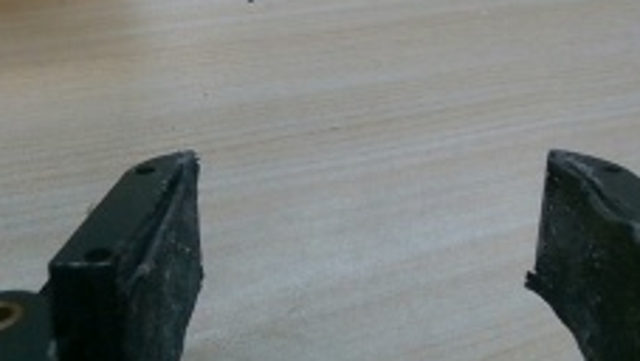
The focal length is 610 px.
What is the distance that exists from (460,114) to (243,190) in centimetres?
7.3

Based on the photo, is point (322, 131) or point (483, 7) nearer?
point (322, 131)

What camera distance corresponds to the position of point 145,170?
95 mm

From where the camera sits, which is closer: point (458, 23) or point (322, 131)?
point (322, 131)

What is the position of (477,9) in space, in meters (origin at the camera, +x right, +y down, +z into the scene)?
(0.056, -0.061, 0.215)

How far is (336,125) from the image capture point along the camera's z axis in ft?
0.576

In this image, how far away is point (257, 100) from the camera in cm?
17.5

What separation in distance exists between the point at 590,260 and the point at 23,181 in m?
0.126

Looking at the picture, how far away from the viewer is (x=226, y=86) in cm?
17.5

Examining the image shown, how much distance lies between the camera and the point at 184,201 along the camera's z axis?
3.67 inches

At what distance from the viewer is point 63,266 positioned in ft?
0.223

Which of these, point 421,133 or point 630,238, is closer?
point 630,238

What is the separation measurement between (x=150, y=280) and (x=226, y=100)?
4.02 inches

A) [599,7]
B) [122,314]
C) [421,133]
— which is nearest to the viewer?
[122,314]

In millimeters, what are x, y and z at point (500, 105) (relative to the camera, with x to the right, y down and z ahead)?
(57, -24, 192)

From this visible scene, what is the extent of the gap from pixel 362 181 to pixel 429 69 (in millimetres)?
51

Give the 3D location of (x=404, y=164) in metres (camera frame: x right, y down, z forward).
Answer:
(0.024, -0.005, 0.173)

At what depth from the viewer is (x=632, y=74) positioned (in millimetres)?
214

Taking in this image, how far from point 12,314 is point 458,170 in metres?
0.131

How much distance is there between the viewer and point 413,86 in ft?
0.621

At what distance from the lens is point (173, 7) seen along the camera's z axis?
0.187 meters

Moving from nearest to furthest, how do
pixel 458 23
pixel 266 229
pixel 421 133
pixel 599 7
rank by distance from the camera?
pixel 266 229, pixel 421 133, pixel 458 23, pixel 599 7
